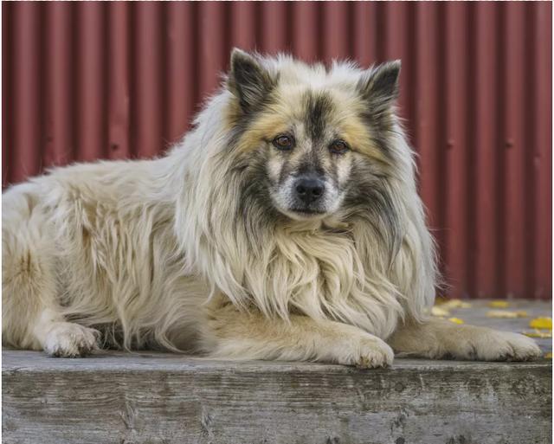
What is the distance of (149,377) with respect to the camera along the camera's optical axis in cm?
308

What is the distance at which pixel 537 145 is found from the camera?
651 centimetres

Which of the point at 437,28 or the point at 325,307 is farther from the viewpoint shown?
the point at 437,28

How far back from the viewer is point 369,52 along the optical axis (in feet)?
21.0

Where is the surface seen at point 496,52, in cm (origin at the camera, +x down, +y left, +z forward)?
(-126, -163, 654)

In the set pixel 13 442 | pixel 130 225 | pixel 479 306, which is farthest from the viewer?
pixel 479 306

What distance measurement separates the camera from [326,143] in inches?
134

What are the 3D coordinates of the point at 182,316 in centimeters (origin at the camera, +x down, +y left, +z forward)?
(39, 39, 364)

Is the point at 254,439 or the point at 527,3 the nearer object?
the point at 254,439

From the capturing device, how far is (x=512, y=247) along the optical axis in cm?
646

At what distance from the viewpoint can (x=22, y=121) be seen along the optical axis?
627 cm

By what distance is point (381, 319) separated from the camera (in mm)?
3516

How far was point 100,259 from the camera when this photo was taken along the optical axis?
13.0ft

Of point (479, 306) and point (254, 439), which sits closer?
point (254, 439)

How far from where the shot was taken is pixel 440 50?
6516 mm

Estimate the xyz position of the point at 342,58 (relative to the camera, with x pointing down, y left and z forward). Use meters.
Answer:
(-1.18, -0.47, 6.37)

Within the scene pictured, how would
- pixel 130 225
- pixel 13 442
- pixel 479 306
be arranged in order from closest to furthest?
pixel 13 442 < pixel 130 225 < pixel 479 306

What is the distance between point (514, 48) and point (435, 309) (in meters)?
2.25

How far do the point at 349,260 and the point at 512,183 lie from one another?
10.9ft

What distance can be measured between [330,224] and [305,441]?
90 cm

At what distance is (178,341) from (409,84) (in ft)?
11.3

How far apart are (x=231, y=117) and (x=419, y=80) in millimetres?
3189

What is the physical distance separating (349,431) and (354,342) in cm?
31
